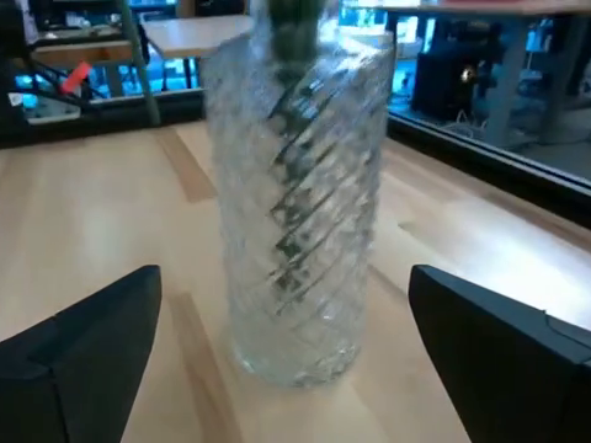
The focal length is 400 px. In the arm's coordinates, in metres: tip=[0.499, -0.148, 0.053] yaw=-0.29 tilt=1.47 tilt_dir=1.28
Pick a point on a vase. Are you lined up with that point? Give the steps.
Vase: at (297, 81)
Going straight down, the gripper lands: below the image
Error right in the image ≈ 0.001 m
Error up in the image ≈ 0.018 m
Image right, in the arm's axes = (cos(yaw), sin(yaw)) = (cos(-0.29), sin(-0.29)) = (0.958, -0.286)
Image up, in the arm's axes = (-sin(yaw), cos(yaw)) = (0.286, 0.958)
Move = error right × image right + error up × image up = 0.001 × (0.958, -0.286) + 0.018 × (0.286, 0.958) = (0.006, 0.017) m
Target = tip + move = (0.499, -0.148) + (0.006, 0.017) = (0.505, -0.131) m
Length of the move = √(0.006² + 0.017²) = 0.018 m
Lined up (within 0.02 m)? 0.018 < 0.02, so yes
